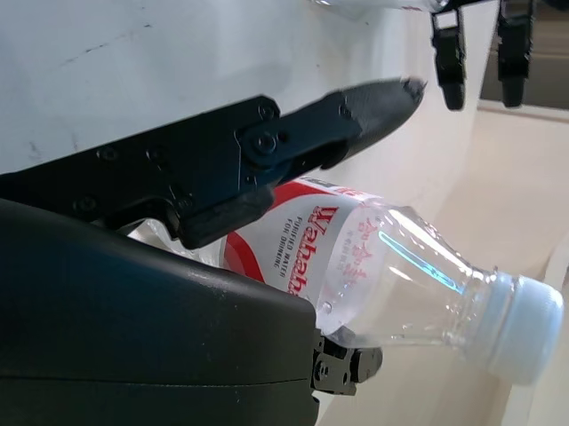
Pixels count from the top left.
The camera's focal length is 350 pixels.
Tell me the distance from the viewpoint to the spot at pixel (296, 71). Report lengths in mm. Answer in JSON. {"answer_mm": 242}
Of the two, the spot at pixel (229, 73) and the spot at pixel (139, 90), which is closest to the camera? Answer in JSON. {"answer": "spot at pixel (139, 90)"}
How much distance separates the camera from the spot at pixel (69, 66), in mm? Answer in JSON. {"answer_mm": 132}
depth of the spot at pixel (267, 30)
Report lengths in mm. Answer in JSON. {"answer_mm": 207}
Where along the depth axis is the spot at pixel (206, 106), counting from the camera, in mm? Answer in JSON. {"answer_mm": 190}
